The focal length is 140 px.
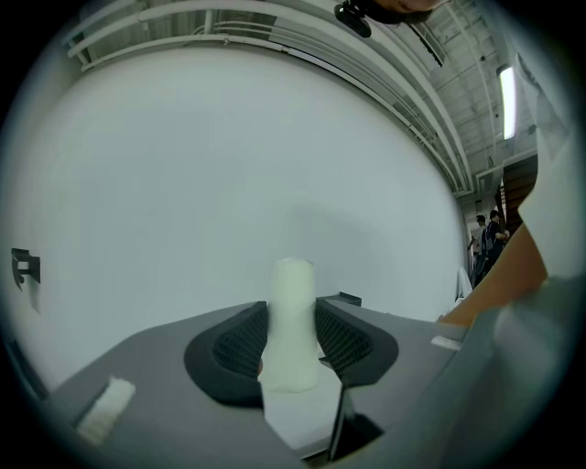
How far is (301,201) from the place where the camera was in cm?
39.3

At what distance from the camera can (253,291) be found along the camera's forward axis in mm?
303

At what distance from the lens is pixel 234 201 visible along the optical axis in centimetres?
32.3

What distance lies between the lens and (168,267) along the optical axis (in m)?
0.241

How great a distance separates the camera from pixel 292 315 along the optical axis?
10.6cm

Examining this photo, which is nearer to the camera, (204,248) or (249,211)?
(204,248)

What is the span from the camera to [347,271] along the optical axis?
0.415m

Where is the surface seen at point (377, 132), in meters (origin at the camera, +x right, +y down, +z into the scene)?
(0.564, -0.681, 0.715)

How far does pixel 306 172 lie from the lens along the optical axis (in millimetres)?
419

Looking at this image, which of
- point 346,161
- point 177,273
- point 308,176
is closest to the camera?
point 177,273

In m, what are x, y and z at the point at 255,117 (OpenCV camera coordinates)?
(-0.128, -0.402, 0.386)

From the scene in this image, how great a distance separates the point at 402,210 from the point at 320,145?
0.556 m

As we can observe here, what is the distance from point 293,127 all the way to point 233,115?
0.214m

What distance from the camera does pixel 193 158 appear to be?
0.969 ft

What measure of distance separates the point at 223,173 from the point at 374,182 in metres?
0.604

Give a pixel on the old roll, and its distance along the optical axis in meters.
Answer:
(294,315), 0.106 meters

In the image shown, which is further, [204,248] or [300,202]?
[300,202]

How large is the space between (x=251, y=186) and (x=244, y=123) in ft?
0.797
